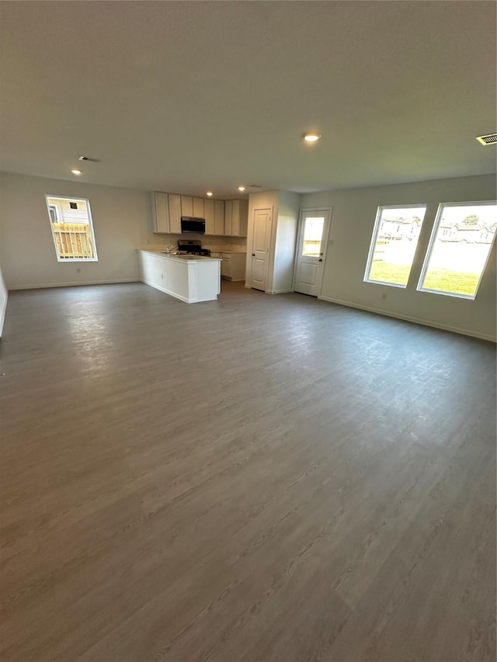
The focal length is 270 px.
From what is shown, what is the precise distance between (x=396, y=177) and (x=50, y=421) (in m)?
5.81

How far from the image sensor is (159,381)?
279 cm

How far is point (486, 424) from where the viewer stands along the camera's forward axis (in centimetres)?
236

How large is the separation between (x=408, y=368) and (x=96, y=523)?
342cm

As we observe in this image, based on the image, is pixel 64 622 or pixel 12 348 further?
pixel 12 348

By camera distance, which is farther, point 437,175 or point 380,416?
point 437,175

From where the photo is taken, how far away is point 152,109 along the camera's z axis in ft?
7.74

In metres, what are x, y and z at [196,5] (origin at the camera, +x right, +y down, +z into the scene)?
(-0.25, -1.58, 1.28)

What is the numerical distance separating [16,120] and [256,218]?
501cm

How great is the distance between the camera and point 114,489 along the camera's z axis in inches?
63.5

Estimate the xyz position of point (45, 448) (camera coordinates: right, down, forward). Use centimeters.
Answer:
(-145, 84, 189)

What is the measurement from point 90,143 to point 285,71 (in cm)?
284

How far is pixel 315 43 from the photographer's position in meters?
1.49

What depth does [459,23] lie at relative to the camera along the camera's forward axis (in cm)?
133

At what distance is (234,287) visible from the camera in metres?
7.69

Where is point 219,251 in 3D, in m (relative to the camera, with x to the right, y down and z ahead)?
(-1.01, -2.77, 9.16)

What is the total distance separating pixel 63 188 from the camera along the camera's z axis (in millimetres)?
6102

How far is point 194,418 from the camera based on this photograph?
226 cm

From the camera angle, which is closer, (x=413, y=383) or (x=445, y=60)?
(x=445, y=60)

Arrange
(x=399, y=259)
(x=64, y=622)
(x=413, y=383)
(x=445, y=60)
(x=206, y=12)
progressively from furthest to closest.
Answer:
(x=399, y=259) → (x=413, y=383) → (x=445, y=60) → (x=206, y=12) → (x=64, y=622)

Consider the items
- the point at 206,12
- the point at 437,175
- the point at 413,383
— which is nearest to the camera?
the point at 206,12

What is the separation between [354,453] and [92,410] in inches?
85.5

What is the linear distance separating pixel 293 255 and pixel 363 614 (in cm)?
692
